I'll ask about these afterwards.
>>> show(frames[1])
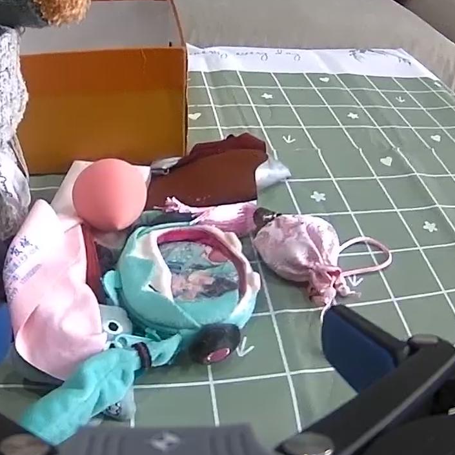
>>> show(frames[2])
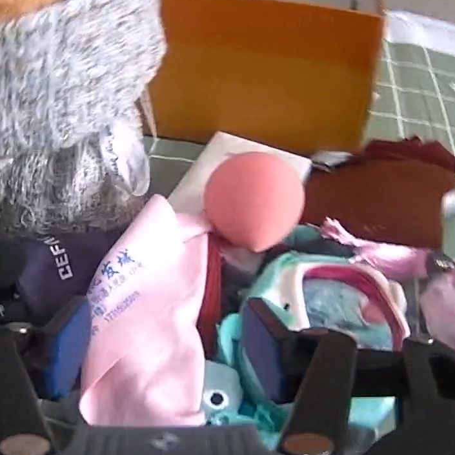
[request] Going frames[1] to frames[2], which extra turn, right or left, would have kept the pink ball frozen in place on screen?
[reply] right
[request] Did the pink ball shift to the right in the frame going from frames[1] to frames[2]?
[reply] yes
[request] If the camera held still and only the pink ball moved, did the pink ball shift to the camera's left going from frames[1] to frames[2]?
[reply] no
